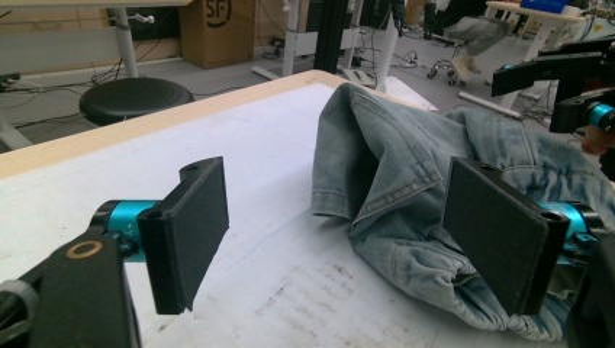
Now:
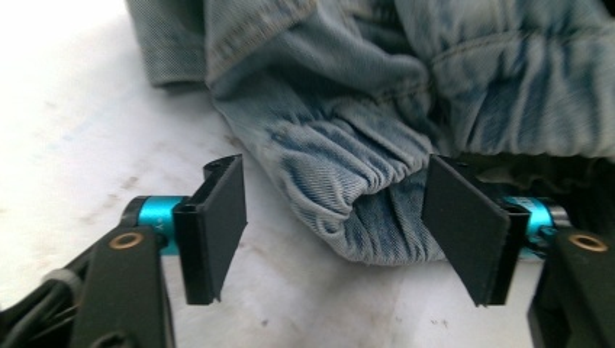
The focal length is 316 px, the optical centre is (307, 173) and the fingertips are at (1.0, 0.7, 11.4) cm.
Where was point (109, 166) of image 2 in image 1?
[267, 278]
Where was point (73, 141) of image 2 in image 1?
[246, 259]
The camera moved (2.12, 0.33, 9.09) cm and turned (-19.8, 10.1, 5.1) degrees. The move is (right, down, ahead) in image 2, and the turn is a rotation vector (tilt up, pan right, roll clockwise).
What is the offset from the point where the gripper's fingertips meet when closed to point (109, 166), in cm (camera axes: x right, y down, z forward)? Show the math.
Same point in image 1: (267, 278)
Lens distortion: small
Without the rotation = (267, 278) rotated by (19.8, -10.1, -5.1) degrees = (217, 172)
Parallax in x = 217 - 109 = 108 px
Pixels from centre = 217 - 307 = -90 px
Depth = (focal length * move right - pixels from centre * move ahead) / parallax = (316 * 2.12 - (-90) * 9.09) / 108 = (669.92 - (-818.1)) / 108 = 1488.02 / 108 = 13.8 cm
Right of the camera = (x - centre x) * depth / focal length = (109 - 307) * 13.8 / 316 = -8.6 cm
Down from the camera = (y - centre y) * depth / focal length = (166 - 173) * 13.8 / 316 = -0.3 cm
Offset = (right, down, depth) - fingertips = (-8.6, -0.3, 13.8) - (1.0, 0.7, 11.4) = (-9.6, -1.0, 2.4) cm
Is that point where the fingertips would close? no
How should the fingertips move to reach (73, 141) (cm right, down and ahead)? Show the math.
Same point in image 1: (246, 259)
Lens distortion: small
Without the rotation = (246, 259) rotated by (19.8, -10.1, -5.1) degrees = (192, 157)
Parallax in x = 192 - 73 = 119 px
Pixels from centre = 192 - 307 = -115 px
Depth = (focal length * move right - pixels from centre * move ahead) / parallax = (316 * 2.12 - (-115) * 9.09) / 119 = (669.92 - (-1045.35)) / 119 = 1715.27 / 119 = 14.4 cm
Right of the camera: about -10.8 cm
Down from the camera: about -1.5 cm
Offset = (right, down, depth) - fingertips = (-10.8, -1.5, 14.4) - (1.0, 0.7, 11.4) = (-11.8, -2.2, 3.0) cm
Is that point where the fingertips would close? no
